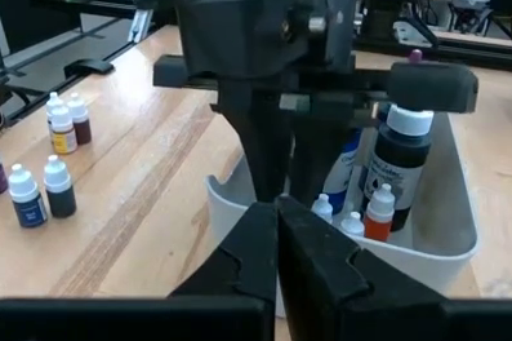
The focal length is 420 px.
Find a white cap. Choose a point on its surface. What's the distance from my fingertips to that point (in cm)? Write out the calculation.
Where the fingertips would meet: pixel (275, 211), depth: about 10.9 cm
White cap: pixel (410, 123), depth: about 26.6 cm
Ahead = object depth - fingertip depth = 26.6 - 10.9 = 15.7 cm
Right of the fingertips: about 10.2 cm
Down from the fingertips: about -2.9 cm
Total distance = sqrt(ahead^2 + right^2 + down^2) = sqrt(15.7^2 + 10.2^2 + (-2.9)^2) = 18.9 cm
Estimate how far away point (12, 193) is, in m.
0.285
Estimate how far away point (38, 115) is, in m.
0.439
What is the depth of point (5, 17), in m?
2.560
